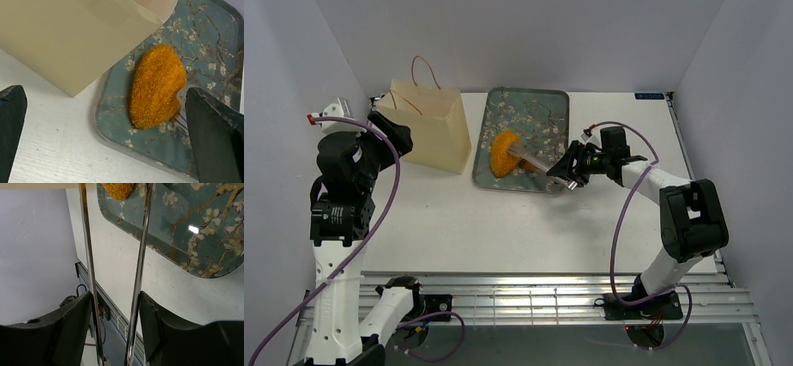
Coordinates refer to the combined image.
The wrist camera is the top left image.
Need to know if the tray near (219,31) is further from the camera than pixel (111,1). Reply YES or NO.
YES

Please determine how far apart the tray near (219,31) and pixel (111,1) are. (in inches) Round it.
20 in

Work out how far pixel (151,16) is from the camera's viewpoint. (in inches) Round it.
12 in

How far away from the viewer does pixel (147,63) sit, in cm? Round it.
58 cm

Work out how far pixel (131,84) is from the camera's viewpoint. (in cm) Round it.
60 cm

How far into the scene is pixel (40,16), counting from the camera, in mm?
383 mm

